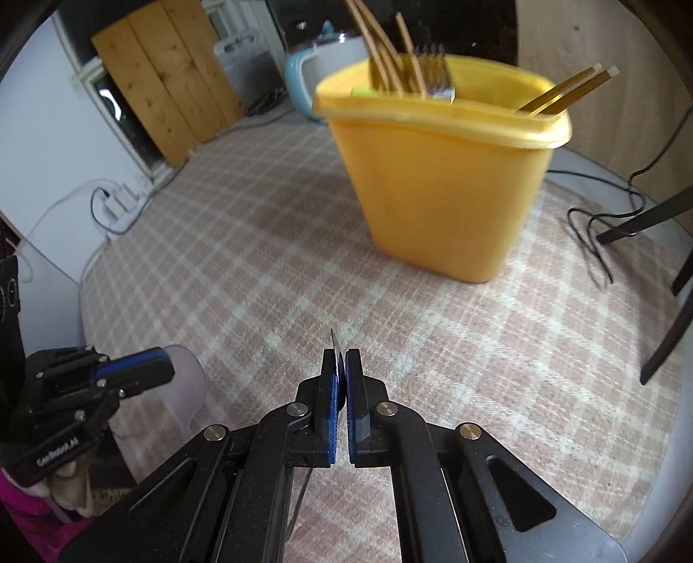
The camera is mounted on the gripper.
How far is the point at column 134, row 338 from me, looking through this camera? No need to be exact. 26 centimeters.
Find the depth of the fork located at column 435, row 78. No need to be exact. 15 centimeters.
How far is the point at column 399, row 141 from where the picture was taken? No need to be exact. 11 centimeters.
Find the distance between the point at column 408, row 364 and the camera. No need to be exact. 18 centimeters.
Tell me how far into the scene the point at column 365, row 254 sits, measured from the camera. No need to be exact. 23 centimeters.
